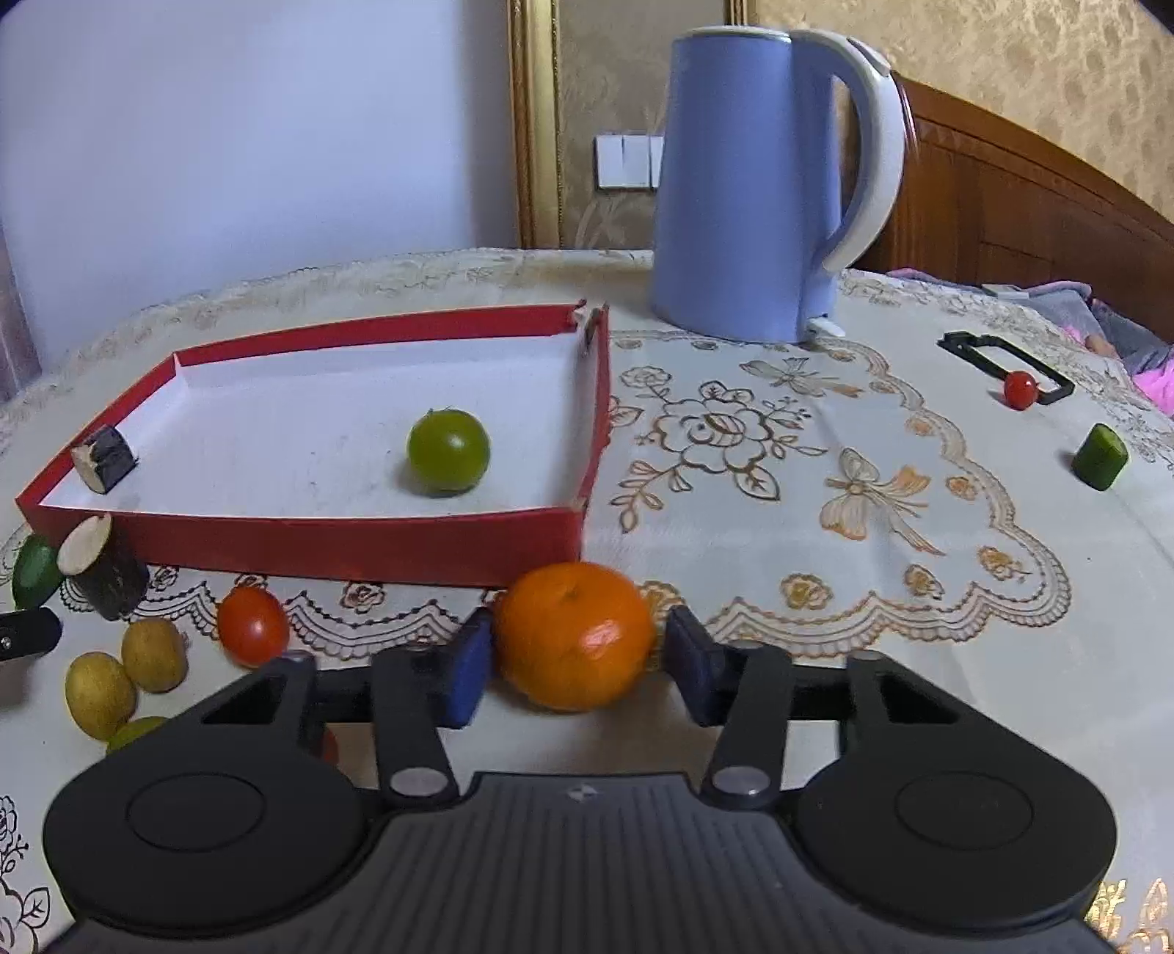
(1) quick one: does the red tomato near x=250, y=621 move right or left to get to the blue kettle?
Solution: right
(2) Looking from the blue kettle in the image, is the red tomato near x=250, y=621 up or down?
Solution: down
(3) Judging by the image, which way, down or up, should the blue kettle go to reach the green tomato near x=446, y=442?
Solution: down
